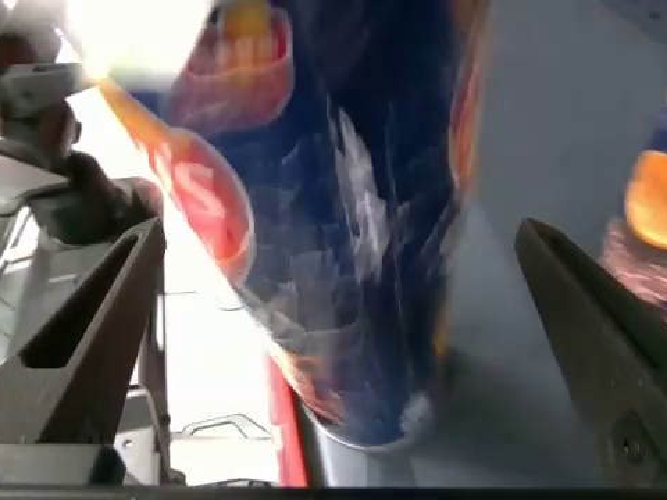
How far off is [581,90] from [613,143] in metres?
0.060

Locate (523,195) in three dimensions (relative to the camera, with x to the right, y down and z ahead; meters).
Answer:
(0.120, -0.035, 0.297)

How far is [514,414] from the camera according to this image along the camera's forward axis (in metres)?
0.212

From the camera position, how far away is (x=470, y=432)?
20.9 centimetres

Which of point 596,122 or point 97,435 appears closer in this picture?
point 97,435

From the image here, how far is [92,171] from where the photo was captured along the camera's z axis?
44.1cm

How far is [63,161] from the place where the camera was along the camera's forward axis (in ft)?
1.326

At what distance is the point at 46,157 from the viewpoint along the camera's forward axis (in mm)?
382

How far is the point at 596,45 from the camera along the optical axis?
375 millimetres

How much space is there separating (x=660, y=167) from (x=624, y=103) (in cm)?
21.7

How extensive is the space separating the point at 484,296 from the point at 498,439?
78mm

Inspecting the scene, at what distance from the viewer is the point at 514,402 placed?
0.215 metres

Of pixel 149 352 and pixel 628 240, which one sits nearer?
pixel 628 240

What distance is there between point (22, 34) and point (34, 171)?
0.393 ft

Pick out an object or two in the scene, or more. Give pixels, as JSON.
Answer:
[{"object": "can", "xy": [345, 209]}]

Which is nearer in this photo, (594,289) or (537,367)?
(594,289)

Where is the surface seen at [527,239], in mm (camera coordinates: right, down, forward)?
(50, -3, 121)

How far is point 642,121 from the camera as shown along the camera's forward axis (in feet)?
1.043
